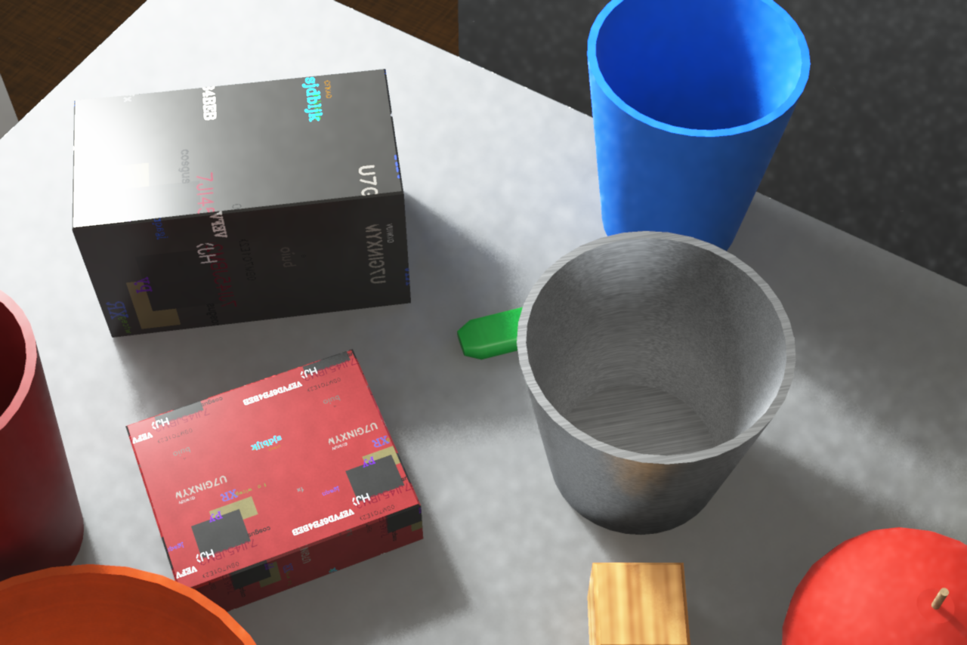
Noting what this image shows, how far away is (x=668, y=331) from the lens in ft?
1.77

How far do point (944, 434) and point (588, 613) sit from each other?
0.514ft

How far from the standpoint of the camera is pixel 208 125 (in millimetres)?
549

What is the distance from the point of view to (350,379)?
0.54 metres

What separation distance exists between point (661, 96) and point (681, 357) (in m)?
0.12

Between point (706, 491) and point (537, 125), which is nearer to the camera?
point (706, 491)

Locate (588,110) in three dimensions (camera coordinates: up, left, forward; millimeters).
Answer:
(149, -74, 1033)

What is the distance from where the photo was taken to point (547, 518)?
53.7cm

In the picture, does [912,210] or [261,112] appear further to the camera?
[912,210]

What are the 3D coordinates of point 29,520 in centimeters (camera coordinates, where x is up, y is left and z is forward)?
(-6.4, 14.7, 47.7)

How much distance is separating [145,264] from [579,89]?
53.3 centimetres

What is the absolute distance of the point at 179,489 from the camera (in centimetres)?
51.2

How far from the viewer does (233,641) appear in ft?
1.54

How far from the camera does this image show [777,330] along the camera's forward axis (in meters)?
0.49

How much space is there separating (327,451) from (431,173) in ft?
0.51

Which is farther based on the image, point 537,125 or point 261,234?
point 537,125

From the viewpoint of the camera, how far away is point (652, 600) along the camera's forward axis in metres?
0.49
